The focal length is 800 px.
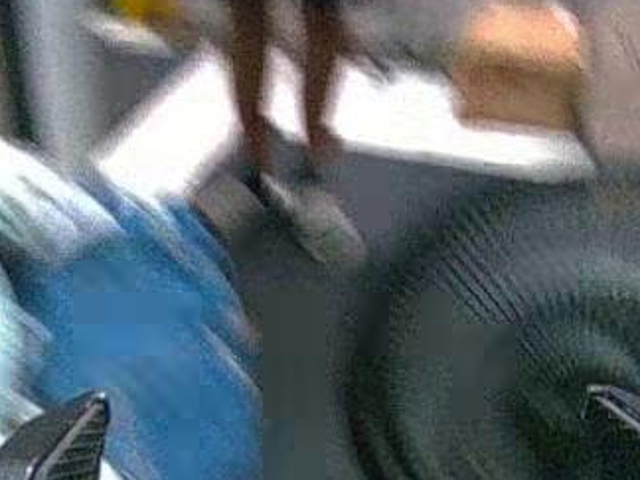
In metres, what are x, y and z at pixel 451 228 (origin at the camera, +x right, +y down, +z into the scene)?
(0.087, -0.007, 0.549)

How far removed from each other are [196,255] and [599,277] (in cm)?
26.2

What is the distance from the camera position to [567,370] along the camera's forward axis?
53.7 centimetres

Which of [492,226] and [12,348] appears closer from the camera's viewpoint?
[12,348]

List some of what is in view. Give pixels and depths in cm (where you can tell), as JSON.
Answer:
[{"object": "fan", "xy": [597, 374]}, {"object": "blue denim", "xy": [133, 344], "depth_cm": 36.4}]

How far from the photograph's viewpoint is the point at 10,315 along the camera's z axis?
0.34 metres

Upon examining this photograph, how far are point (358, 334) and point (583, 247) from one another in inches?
6.36

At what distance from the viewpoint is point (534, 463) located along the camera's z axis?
0.56 metres

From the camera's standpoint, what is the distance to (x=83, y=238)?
0.41 meters

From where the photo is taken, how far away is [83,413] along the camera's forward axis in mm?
101

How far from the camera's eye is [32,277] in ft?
1.26

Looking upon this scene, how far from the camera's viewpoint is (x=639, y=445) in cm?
9.9

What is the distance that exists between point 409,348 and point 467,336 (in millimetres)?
41

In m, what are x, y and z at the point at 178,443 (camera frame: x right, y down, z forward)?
(-0.059, 0.085, 0.328)

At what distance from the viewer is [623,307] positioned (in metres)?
0.53

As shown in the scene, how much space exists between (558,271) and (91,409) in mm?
471
